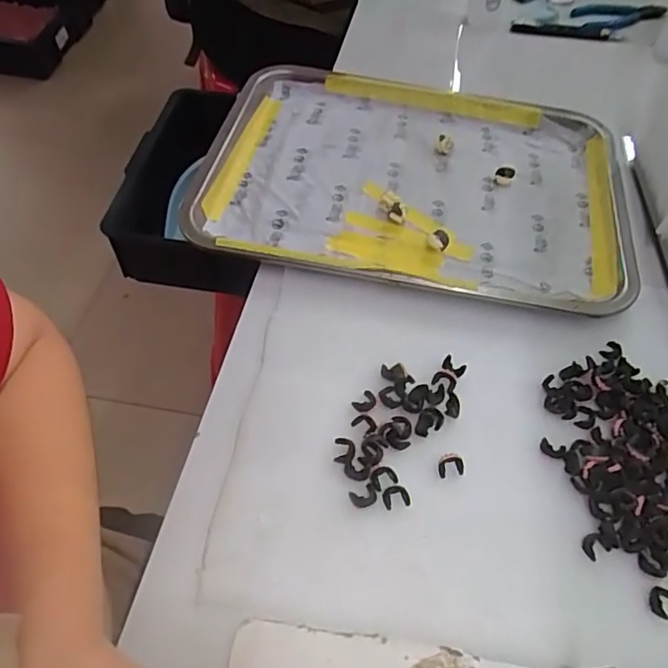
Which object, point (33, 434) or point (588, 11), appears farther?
point (588, 11)

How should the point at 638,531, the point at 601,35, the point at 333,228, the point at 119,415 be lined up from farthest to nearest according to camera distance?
1. the point at 119,415
2. the point at 601,35
3. the point at 333,228
4. the point at 638,531

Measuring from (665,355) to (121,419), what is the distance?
43.24 inches

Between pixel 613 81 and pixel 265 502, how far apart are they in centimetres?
62.4

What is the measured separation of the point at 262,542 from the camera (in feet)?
1.034

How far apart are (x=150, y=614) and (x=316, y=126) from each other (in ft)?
1.411

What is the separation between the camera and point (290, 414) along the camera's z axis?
35.7 centimetres

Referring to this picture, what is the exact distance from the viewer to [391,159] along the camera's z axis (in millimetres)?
512

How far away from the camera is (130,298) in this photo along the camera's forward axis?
1.418 metres

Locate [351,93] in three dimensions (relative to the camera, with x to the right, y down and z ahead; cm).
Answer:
(1.8, -24.0, 56.5)

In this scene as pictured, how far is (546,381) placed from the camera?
37.5cm

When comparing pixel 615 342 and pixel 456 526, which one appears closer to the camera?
pixel 456 526

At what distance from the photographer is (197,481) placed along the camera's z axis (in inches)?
13.04

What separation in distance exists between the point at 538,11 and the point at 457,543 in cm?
66.2

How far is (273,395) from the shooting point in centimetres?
36.7

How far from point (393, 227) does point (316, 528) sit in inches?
9.89

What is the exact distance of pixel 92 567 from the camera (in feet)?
0.823

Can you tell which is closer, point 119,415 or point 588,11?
point 588,11

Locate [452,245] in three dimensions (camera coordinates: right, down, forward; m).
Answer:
(0.094, -0.070, 0.449)

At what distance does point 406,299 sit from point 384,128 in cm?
22.4

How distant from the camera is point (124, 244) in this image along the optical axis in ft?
2.386

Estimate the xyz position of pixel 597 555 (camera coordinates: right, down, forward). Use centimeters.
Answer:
(14.8, 12.5, 31.5)

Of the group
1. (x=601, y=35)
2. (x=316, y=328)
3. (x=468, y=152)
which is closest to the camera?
(x=316, y=328)
